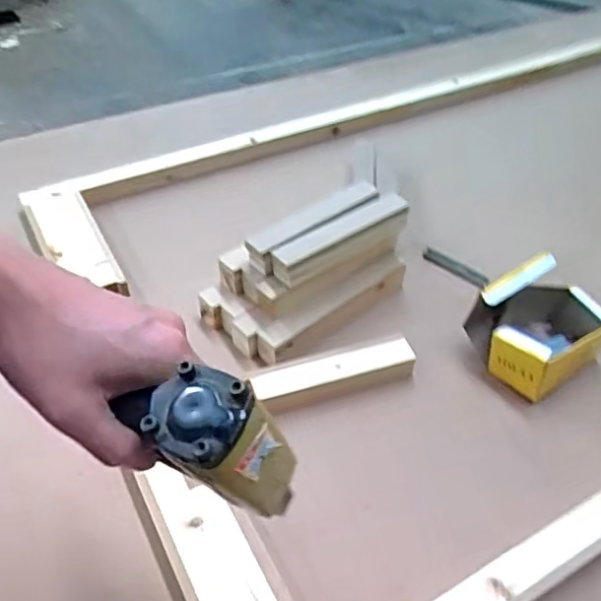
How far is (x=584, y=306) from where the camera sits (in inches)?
27.81

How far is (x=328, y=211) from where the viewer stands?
72.8 centimetres

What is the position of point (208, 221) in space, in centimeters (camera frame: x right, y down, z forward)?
(-14.7, -12.6, 97.8)

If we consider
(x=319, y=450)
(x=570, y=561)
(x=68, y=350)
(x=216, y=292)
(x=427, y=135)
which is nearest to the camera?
(x=68, y=350)

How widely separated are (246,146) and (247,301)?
1.231 feet

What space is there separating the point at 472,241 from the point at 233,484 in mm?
861

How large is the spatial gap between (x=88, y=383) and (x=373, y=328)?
46.0cm

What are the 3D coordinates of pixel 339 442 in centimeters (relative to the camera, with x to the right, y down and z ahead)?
(3.9, 14.4, 62.1)

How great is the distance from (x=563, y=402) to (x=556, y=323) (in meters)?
0.10

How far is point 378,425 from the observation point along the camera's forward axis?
646mm

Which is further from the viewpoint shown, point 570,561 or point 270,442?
point 570,561

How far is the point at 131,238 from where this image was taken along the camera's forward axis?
945 millimetres

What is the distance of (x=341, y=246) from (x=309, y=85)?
64.6cm

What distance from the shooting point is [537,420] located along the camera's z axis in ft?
2.22

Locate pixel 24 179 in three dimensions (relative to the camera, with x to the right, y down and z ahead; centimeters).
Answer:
(-46.1, -20.1, 102.4)

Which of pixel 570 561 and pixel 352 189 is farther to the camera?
pixel 352 189

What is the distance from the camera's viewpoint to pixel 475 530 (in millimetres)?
567

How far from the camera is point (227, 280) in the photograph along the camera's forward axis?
0.73 meters

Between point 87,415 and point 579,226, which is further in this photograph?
point 579,226

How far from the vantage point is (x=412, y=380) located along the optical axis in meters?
0.69

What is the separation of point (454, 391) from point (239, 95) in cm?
73.0

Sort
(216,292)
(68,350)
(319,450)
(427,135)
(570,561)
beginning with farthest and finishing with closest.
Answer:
(427,135) > (216,292) > (319,450) > (570,561) > (68,350)

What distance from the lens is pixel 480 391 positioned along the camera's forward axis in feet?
2.30
